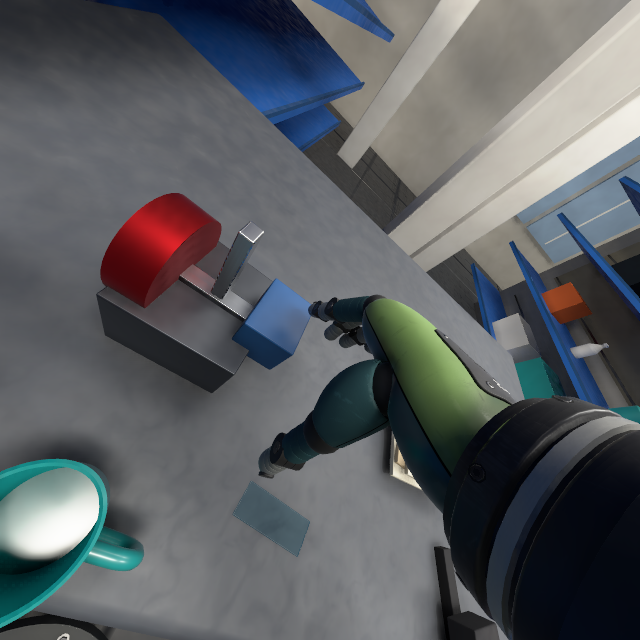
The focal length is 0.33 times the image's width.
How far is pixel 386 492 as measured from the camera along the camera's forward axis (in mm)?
373

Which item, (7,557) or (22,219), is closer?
(7,557)

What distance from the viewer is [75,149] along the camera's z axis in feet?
1.06

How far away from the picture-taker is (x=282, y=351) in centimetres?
22.7

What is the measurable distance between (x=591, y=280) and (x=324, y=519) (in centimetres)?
359.0

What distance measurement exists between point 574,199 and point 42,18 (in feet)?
18.27

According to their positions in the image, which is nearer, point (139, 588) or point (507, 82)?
point (139, 588)

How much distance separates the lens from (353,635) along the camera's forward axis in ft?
0.88

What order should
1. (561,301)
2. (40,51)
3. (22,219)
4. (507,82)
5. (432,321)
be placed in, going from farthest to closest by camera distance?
(507,82)
(561,301)
(432,321)
(40,51)
(22,219)

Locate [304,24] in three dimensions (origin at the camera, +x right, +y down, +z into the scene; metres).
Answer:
(-0.123, -2.339, 1.874)

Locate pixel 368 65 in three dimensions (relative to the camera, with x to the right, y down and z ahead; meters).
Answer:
(0.679, -3.562, 3.313)

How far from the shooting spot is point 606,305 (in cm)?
222.0

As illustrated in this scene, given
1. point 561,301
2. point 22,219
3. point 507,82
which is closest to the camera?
point 22,219

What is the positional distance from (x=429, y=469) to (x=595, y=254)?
3008mm

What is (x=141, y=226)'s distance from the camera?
0.579ft

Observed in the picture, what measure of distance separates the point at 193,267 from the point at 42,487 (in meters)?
0.21

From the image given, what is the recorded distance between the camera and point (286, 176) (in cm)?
59.6

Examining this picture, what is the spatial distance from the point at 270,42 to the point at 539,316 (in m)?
3.39

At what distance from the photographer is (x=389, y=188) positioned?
3594 millimetres

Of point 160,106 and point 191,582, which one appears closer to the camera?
point 191,582

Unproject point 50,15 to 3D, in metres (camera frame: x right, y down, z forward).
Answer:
(-0.447, -0.505, 0.393)

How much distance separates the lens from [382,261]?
2.292 ft

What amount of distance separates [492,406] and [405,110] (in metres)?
4.83
